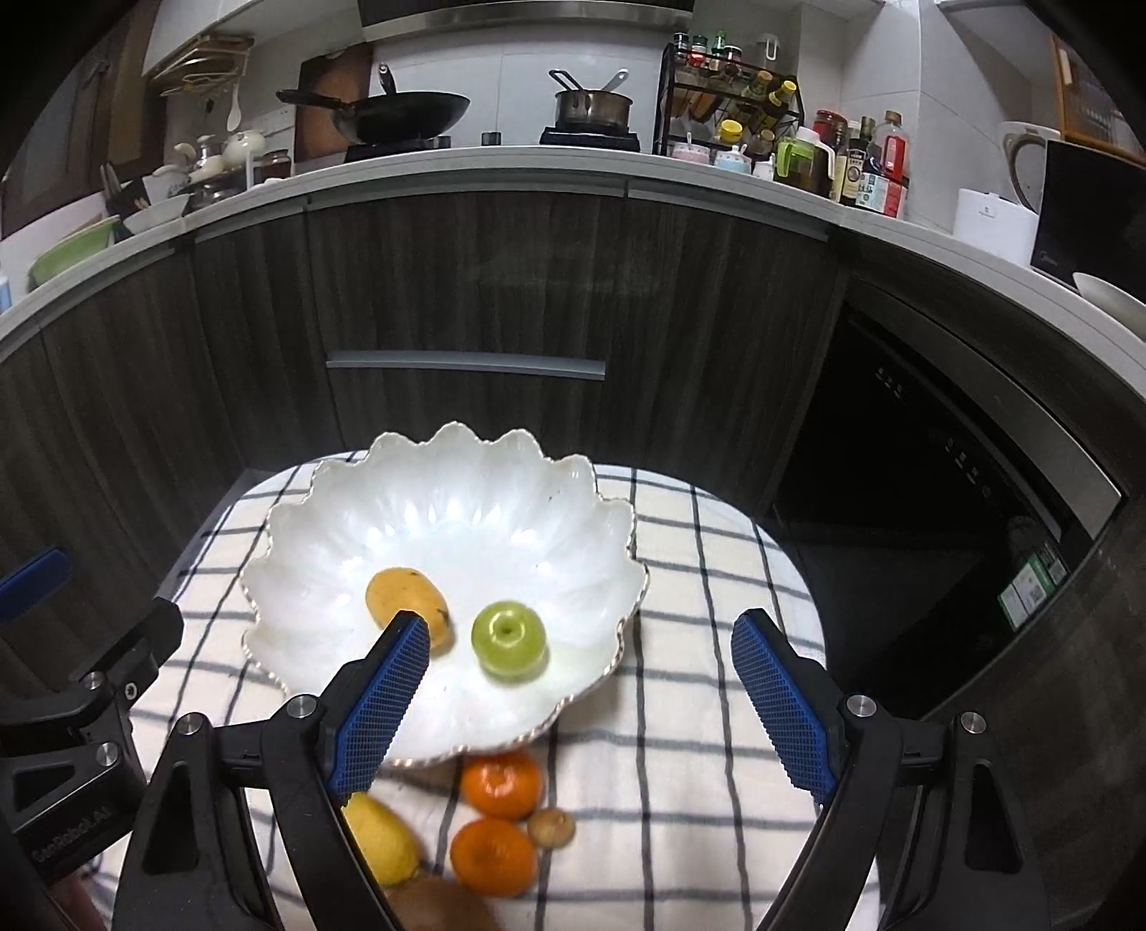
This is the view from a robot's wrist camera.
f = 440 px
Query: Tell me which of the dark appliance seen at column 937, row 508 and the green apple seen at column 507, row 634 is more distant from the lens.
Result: the dark appliance
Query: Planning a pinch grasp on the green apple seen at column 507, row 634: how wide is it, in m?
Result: approx. 0.047m
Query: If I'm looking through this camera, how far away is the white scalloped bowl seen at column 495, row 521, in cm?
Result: approx. 38.1cm
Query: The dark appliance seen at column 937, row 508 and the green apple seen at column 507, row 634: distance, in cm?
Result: approx. 50.2cm
